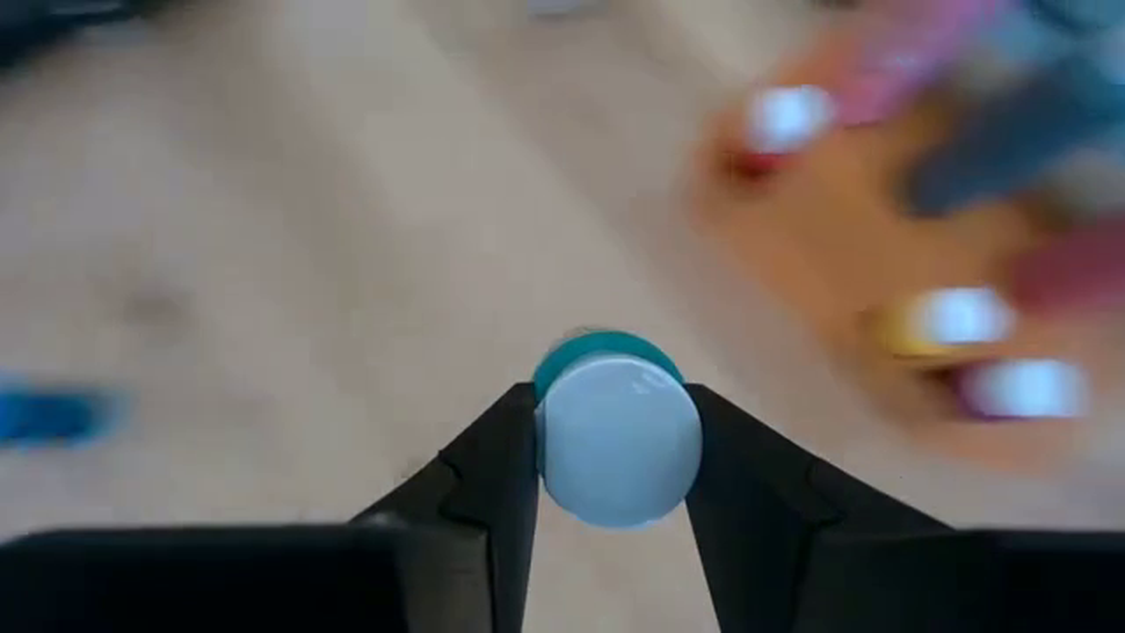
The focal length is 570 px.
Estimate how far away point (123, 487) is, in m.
0.329
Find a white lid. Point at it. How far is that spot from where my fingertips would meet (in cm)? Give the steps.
Where the fingertips would meet: pixel (615, 410), depth ≈ 10.9 cm
White lid: pixel (619, 415), depth ≈ 8.8 cm
Forward = object depth - fingertip depth = 8.8 - 10.9 = -2.1 cm
Right of the fingertips ≈ -0.1 cm
Down from the fingertips ≈ -0.3 cm
Straight-line distance = √(forward² + right² + down²) = √((-2.1)² + (-0.1)² + (-0.3)²) = 2.1 cm
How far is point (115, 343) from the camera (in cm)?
34.5
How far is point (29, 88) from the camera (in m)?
0.374
